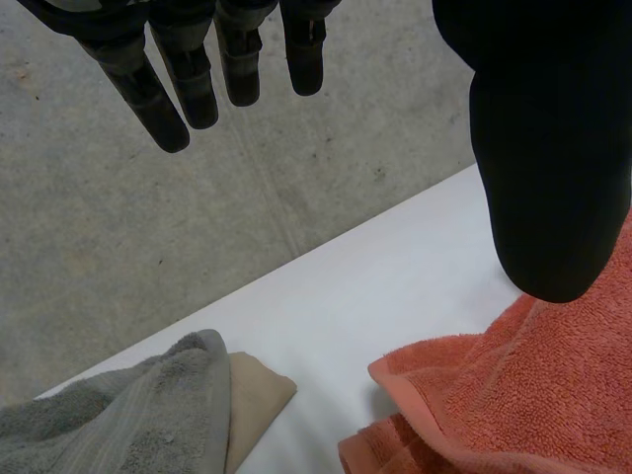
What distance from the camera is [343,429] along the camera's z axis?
0.951ft

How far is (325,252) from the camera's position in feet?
2.191

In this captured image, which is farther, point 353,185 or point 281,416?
point 353,185

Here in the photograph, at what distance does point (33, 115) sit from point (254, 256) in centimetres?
37.3

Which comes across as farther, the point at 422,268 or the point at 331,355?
the point at 422,268

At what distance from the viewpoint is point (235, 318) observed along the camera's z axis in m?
0.554

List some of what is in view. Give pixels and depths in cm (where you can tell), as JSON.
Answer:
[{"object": "beige cloth", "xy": [257, 395], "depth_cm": 33.6}, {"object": "towel", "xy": [513, 395]}, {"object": "grey cloth", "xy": [118, 416], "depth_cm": 30.8}]

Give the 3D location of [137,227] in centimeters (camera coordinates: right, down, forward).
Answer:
(-27.6, -2.0, 59.5)

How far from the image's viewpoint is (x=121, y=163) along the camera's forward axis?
0.573m

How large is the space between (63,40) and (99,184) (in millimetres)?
195

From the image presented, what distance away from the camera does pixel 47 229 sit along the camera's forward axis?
550 millimetres

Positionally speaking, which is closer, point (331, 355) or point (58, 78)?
point (331, 355)

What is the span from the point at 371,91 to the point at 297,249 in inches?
12.61

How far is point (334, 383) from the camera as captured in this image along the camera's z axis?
0.340m

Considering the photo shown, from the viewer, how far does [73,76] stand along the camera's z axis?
1.743ft

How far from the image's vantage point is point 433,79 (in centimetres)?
75.7

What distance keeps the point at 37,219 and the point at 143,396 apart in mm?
365

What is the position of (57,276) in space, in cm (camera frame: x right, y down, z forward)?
(-38.0, 5.2, 56.4)
